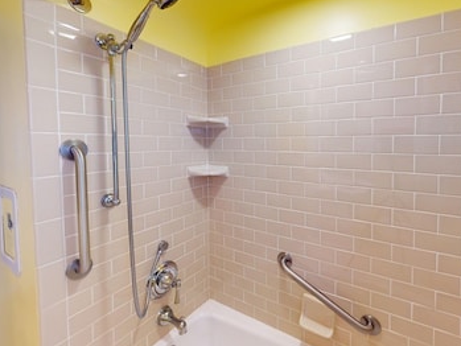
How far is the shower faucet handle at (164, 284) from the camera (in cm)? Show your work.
Edge pixels: (174, 262), (174, 302)
Real size ≈ 19.4 cm
Size in pixels = 302 − 262 = 40 px
Focal length ≈ 250 px
Distance from the camera = focal length × real size / size in pixels = 250 × 19.4 / 40 = 121.2 cm
